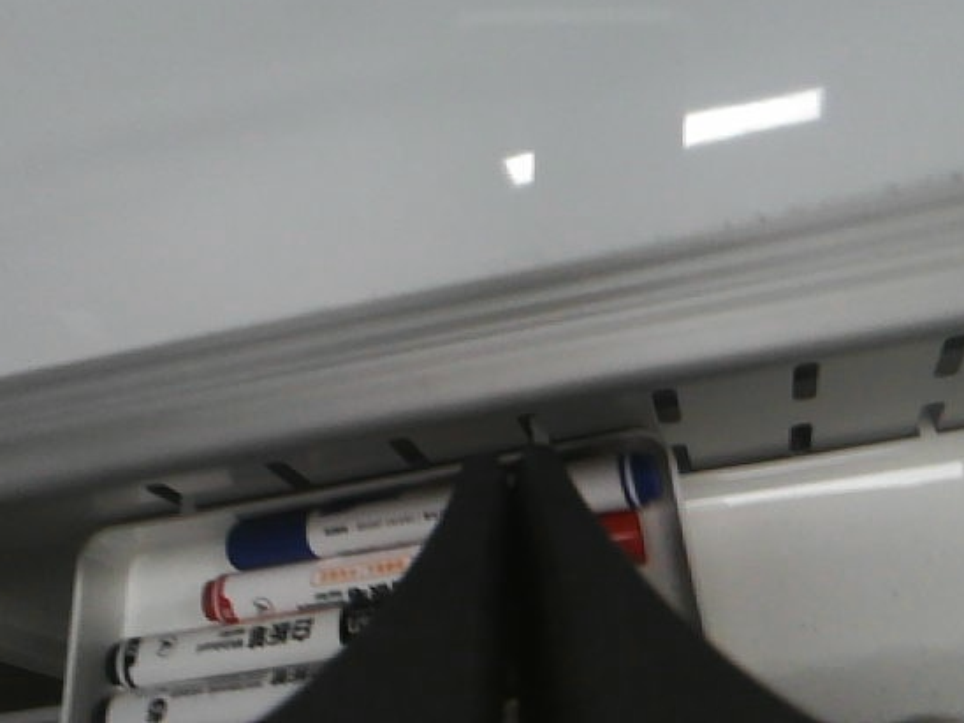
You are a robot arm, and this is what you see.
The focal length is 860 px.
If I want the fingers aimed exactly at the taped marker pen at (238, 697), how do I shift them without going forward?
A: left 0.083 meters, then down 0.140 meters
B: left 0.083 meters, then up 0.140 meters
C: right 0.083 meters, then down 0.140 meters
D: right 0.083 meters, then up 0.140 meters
A: left 0.083 meters, then down 0.140 meters
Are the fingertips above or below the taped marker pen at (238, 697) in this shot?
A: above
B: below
A: above
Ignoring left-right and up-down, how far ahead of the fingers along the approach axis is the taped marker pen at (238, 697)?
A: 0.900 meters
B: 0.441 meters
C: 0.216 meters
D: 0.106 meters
D: 0.106 meters
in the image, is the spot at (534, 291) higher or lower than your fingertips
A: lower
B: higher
B: higher
